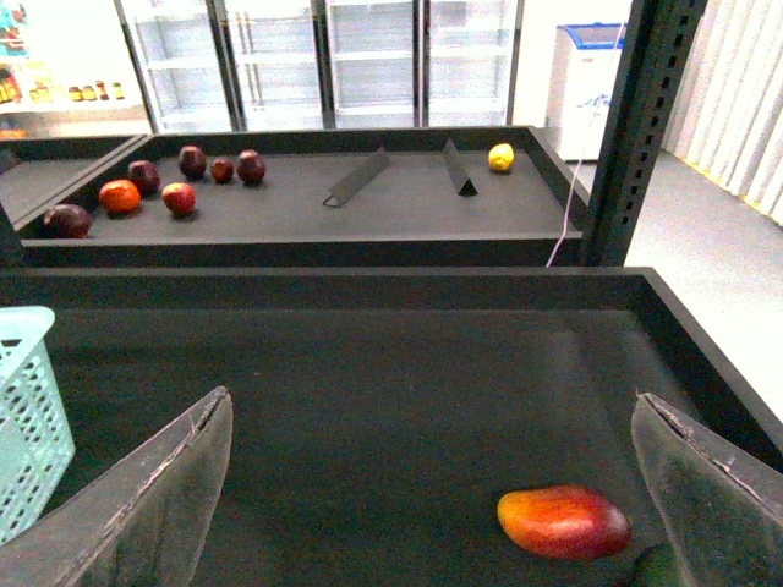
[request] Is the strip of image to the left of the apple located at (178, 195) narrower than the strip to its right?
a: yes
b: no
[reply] a
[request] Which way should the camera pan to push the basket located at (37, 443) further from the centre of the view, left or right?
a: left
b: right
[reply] b
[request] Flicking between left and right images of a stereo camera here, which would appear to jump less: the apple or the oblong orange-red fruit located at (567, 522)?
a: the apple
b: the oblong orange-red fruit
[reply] a
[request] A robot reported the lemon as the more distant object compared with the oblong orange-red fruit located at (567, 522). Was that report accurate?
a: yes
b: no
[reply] a
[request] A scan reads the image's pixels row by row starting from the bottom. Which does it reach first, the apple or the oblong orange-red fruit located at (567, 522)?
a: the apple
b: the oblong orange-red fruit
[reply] b
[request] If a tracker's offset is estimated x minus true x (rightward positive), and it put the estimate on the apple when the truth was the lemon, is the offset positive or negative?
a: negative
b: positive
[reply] a
